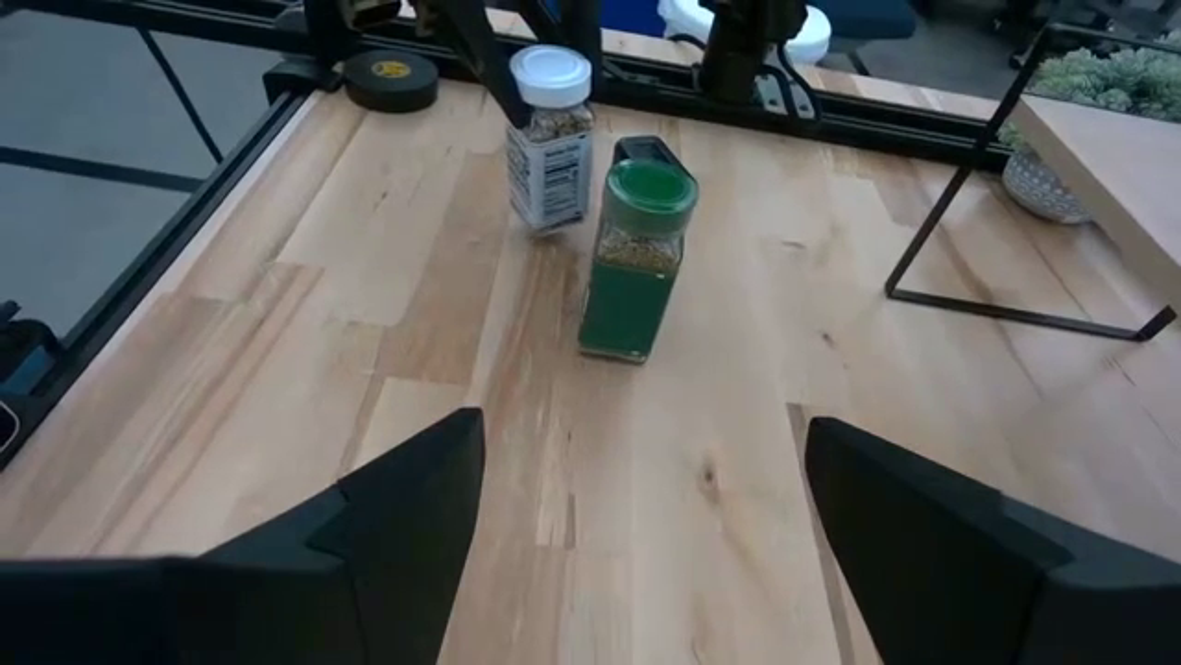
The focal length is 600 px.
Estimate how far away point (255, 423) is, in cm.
28.5
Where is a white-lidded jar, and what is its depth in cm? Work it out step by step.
Position in the image: (547, 148)
Opposite edges: (546, 232), (553, 47)
Apparent size = √((553 - 546)² + (232 - 47)²) = 185 px
True size ≈ 10.7 cm
Depth = focal length × true size / apparent size = 600 × 10.7 / 185 = 34.7 cm
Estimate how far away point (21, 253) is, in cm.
143.8
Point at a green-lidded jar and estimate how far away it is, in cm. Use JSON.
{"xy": [650, 193], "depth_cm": 27.4}
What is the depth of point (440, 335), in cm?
34.1
